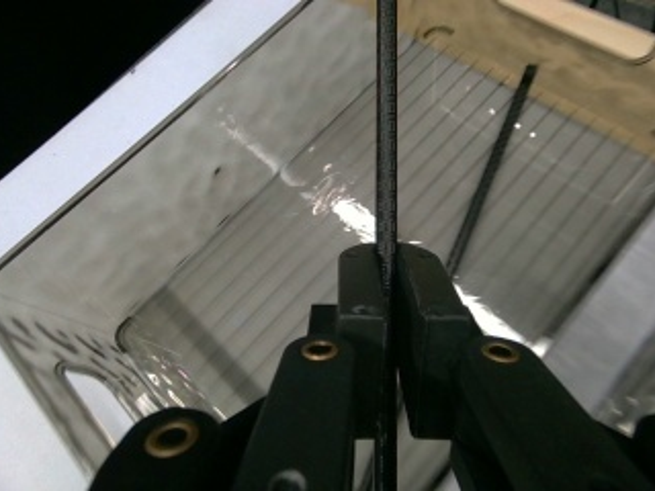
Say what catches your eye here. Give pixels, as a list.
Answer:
- thin black stick [383, 123]

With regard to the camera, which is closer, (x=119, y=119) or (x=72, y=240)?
(x=72, y=240)

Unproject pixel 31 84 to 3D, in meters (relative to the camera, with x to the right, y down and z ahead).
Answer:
(-0.204, -0.111, 0.311)

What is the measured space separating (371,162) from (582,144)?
106 millimetres

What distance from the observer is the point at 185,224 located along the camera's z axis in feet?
0.714

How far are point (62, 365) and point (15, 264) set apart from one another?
40mm

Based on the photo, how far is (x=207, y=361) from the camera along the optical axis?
0.211 metres

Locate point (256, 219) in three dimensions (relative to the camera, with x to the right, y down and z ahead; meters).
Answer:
(-0.037, -0.013, 0.235)

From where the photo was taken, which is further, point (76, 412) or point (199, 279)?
point (199, 279)

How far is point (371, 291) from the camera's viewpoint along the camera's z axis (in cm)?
8.3

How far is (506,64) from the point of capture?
0.242m

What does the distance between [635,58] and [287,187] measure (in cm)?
17.4

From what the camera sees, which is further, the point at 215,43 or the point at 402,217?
the point at 215,43

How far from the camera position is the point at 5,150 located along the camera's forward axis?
310 millimetres

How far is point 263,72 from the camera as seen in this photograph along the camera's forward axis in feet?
0.642

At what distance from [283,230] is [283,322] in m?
0.048

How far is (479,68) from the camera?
247 mm

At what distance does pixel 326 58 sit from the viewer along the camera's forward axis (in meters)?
0.220
